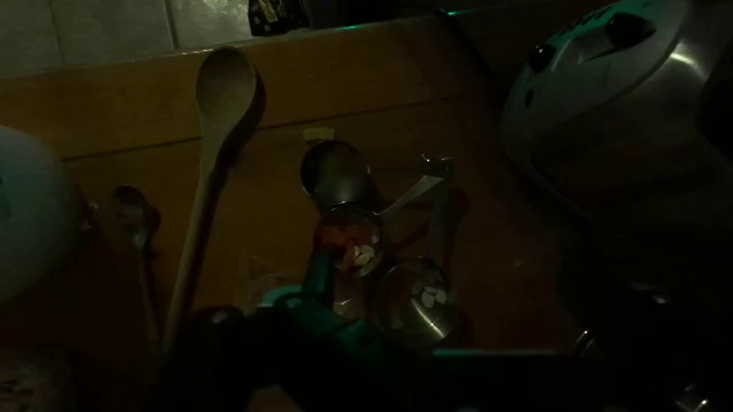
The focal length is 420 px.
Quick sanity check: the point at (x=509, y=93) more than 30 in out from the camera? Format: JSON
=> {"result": false}
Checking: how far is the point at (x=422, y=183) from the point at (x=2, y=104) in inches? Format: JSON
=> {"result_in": 15.6}
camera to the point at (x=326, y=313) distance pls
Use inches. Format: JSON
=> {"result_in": 4.4}
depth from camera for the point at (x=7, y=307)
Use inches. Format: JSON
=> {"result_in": 15.9}
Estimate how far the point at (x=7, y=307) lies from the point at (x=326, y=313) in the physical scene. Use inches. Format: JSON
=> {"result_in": 17.6}
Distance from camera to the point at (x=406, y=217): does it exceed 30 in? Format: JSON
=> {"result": false}
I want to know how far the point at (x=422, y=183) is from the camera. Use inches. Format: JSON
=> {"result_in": 15.8}
